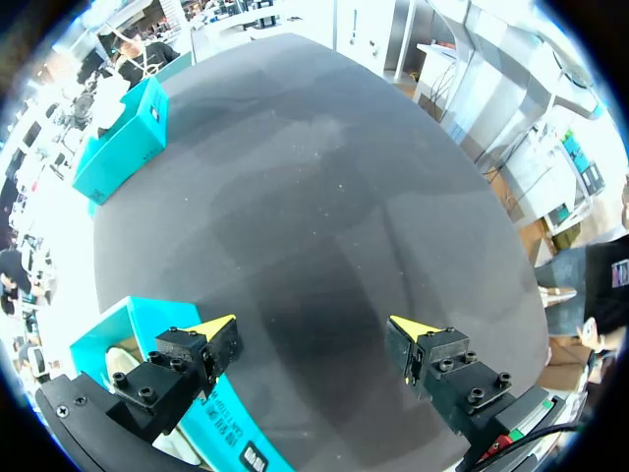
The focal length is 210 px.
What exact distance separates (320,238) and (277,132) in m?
0.25

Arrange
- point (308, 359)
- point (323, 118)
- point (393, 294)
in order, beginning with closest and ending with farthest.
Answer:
1. point (308, 359)
2. point (393, 294)
3. point (323, 118)

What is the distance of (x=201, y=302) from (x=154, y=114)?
52.1 cm

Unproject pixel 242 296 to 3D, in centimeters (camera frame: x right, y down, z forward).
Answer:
(-10.6, 8.4, 29.2)

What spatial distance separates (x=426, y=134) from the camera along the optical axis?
0.38 metres

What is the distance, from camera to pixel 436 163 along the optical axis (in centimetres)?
35.5

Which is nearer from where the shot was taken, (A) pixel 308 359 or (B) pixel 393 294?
(A) pixel 308 359

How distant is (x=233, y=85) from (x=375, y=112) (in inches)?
17.24

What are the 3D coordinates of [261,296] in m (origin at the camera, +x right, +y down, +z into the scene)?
(-0.075, 0.082, 0.292)

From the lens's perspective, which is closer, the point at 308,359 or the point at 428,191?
the point at 308,359

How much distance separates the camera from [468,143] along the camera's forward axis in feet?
1.85

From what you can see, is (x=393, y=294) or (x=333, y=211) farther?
(x=333, y=211)

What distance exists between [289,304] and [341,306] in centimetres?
7.4

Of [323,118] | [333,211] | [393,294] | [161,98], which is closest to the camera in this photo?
[393,294]

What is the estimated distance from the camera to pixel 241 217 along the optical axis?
331 mm

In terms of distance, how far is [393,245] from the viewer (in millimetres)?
308

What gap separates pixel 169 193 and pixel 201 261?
186 mm

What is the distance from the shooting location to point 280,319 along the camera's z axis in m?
0.28

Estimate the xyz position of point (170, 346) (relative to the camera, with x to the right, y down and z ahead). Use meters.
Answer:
(-0.057, 0.043, 0.061)

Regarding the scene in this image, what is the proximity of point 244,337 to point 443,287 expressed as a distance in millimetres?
321

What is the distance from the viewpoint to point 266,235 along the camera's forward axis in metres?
0.32

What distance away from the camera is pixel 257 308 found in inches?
11.28

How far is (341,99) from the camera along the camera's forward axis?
42.0 cm
